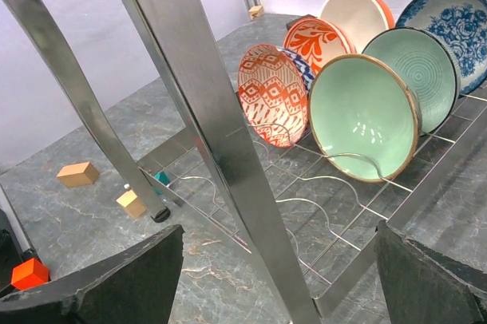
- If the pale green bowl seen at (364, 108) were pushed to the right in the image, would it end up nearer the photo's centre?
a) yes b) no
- b
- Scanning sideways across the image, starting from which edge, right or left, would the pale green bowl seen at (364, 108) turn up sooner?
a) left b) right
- b
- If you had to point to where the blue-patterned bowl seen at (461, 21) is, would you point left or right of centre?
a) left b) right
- b
